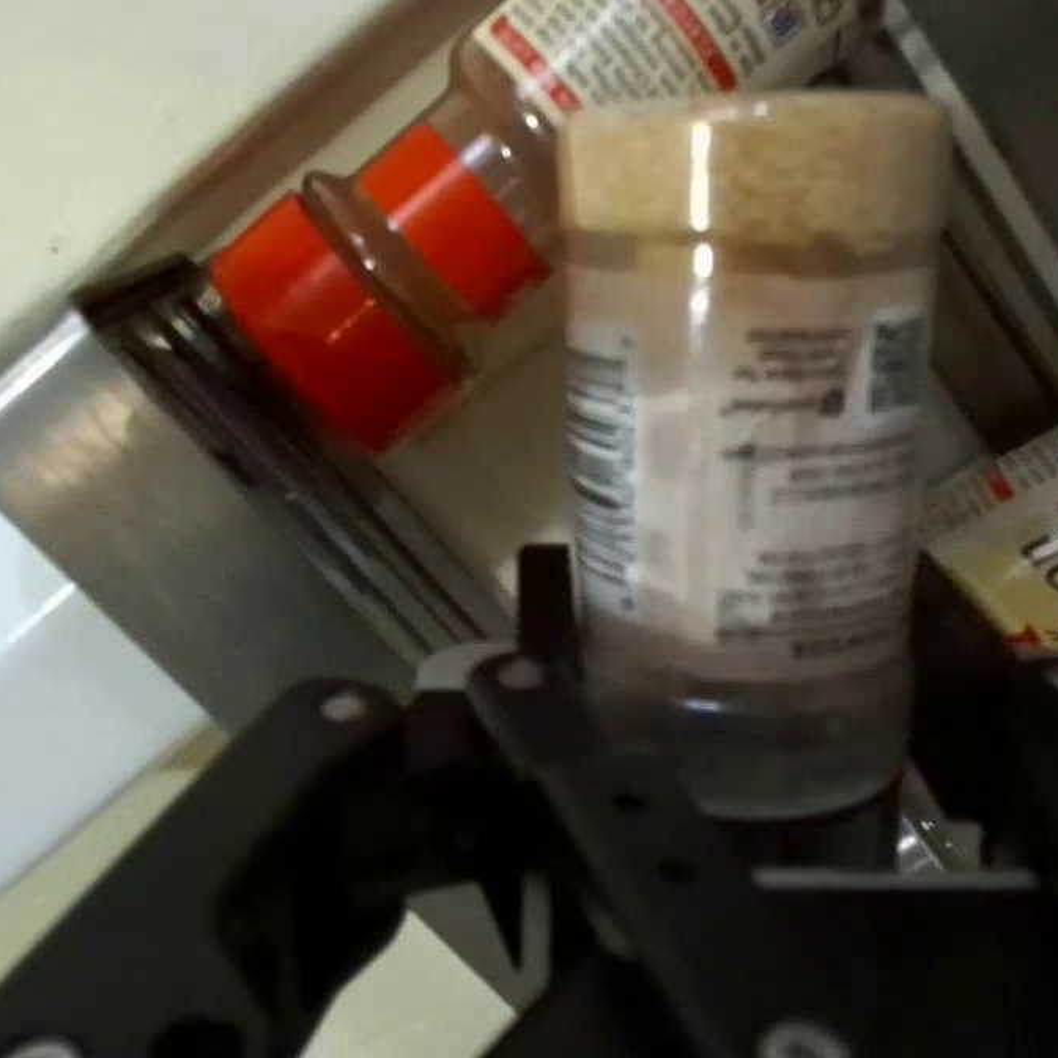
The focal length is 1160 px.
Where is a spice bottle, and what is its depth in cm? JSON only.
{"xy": [754, 205], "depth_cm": 11.7}
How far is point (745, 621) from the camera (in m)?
0.130
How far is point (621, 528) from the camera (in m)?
0.134
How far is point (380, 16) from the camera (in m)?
0.188
